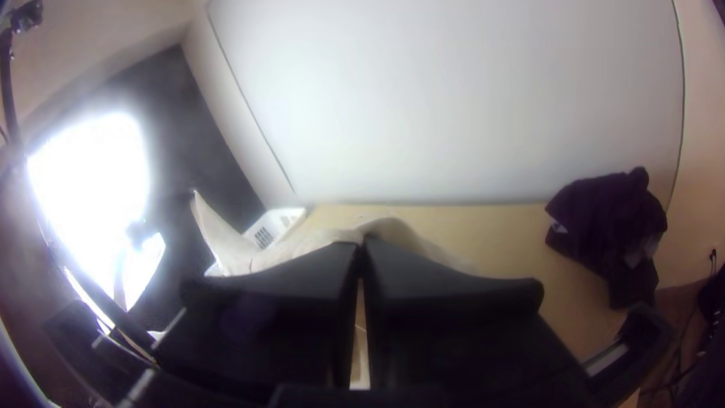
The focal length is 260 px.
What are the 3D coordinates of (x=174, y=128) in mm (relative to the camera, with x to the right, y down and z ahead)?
(-1332, -315, 1463)

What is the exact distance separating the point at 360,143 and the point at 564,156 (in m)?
0.764

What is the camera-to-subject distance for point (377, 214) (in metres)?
0.955

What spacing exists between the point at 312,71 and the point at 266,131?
0.562 m

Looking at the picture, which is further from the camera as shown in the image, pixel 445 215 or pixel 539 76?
pixel 445 215

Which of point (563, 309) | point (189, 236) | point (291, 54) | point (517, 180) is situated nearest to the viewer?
point (563, 309)

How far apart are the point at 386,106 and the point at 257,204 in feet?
4.971

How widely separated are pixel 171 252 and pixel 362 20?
177.5 centimetres

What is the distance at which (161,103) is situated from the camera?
1.375m

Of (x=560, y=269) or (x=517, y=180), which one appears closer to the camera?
(x=560, y=269)

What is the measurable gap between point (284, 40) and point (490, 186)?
988 millimetres

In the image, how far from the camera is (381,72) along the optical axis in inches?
32.33

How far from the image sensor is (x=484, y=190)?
0.846 m

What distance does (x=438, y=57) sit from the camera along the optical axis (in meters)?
0.688

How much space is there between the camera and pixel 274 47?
39.51 inches

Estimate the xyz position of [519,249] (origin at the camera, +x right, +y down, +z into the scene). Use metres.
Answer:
(0.390, 0.190, 0.540)

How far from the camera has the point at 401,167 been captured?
3.288 feet

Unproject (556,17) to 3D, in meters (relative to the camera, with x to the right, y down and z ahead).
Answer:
(0.492, -0.398, 0.428)

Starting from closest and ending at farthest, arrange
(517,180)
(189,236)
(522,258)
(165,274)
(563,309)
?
(563,309)
(522,258)
(517,180)
(165,274)
(189,236)

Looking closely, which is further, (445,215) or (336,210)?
(336,210)

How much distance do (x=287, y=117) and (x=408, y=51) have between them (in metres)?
0.716

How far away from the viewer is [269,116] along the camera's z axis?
129.5 centimetres

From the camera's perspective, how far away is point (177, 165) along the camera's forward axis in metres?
1.478
